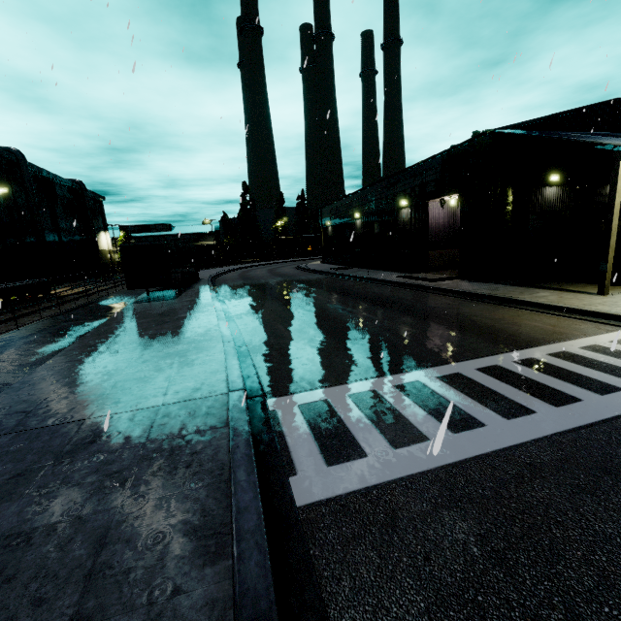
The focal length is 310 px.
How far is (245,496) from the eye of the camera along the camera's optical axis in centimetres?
359

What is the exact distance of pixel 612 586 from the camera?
2.68 m

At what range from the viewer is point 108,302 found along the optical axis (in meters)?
23.8

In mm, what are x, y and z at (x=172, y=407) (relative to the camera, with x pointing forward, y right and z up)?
(5891, -2623, -1832)

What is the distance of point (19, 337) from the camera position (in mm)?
13445

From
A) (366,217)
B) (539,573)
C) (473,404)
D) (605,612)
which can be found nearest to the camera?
(605,612)

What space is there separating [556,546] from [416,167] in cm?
2369

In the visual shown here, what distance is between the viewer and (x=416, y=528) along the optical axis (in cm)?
336

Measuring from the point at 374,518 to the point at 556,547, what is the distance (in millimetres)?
1756

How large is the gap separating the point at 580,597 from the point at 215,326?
36.8 feet

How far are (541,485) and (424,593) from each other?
213 cm

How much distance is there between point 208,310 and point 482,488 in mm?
13704

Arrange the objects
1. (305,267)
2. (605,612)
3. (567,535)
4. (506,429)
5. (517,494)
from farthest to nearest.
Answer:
(305,267), (506,429), (517,494), (567,535), (605,612)

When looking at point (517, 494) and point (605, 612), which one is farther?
point (517, 494)

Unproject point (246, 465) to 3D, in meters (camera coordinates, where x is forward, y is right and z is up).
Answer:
(4.11, -0.84, -2.05)

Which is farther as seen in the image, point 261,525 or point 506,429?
point 506,429

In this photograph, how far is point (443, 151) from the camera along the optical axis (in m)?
19.4

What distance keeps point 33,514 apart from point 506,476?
5.72 m

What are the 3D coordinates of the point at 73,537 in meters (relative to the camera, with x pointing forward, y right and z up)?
(3.26, -2.49, -2.38)

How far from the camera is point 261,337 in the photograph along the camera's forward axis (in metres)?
11.0

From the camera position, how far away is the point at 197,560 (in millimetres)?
2910

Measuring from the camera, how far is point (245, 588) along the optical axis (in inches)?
103

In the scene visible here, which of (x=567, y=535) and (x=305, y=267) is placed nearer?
(x=567, y=535)
